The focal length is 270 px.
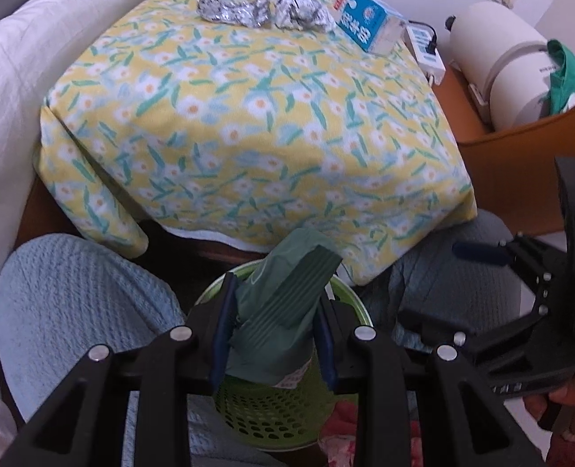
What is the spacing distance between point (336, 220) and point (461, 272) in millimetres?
157

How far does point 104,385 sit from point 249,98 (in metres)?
0.187

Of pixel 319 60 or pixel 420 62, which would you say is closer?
pixel 319 60

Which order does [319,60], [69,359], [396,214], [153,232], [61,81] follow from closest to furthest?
[69,359]
[61,81]
[319,60]
[396,214]
[153,232]

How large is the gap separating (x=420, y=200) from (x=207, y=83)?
8.41 inches

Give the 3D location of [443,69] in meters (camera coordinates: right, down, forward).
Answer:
(0.290, -0.291, 0.372)

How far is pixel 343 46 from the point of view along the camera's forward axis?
10.35 inches

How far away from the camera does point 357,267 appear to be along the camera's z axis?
1.148 feet

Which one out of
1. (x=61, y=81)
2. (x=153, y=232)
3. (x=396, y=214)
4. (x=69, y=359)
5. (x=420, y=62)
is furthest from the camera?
(x=420, y=62)

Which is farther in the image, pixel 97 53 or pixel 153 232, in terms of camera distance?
pixel 153 232

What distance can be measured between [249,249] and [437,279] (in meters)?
0.244

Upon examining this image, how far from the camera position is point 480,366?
10.7 cm

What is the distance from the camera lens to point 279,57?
21.4 cm

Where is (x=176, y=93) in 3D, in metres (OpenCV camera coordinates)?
(-0.078, -0.099, 0.164)

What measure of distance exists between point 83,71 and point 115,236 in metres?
0.160

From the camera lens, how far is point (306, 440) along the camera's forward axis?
28.7cm

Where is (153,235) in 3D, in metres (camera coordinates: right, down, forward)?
(-0.184, 0.004, 0.346)

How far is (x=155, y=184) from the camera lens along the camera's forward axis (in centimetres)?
23.1

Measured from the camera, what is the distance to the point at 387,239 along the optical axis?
30.0 centimetres

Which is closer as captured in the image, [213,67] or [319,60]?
[213,67]

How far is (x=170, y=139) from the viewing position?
183mm

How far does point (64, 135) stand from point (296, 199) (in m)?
0.218

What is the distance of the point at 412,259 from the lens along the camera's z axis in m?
0.314
